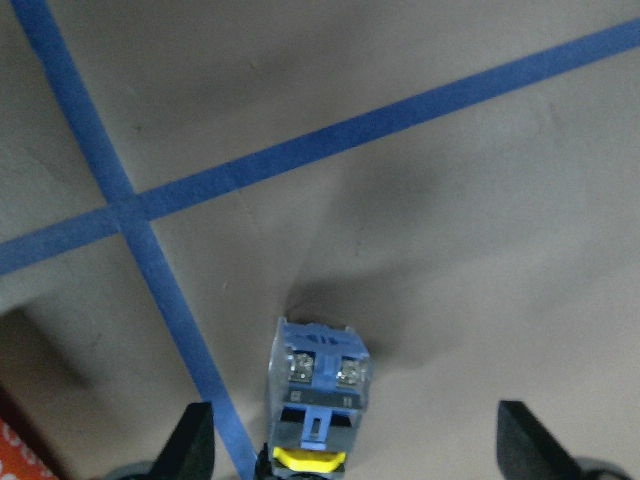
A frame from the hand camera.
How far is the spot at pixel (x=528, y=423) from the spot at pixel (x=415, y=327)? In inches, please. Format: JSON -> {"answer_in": 2.4}
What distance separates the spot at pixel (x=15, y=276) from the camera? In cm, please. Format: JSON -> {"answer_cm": 15.8}
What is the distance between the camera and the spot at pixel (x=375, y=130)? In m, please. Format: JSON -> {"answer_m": 0.166}
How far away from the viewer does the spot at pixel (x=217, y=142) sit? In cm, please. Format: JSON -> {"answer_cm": 15.8}
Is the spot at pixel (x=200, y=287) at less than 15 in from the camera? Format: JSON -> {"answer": true}
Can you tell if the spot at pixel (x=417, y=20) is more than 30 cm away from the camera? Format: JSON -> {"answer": false}
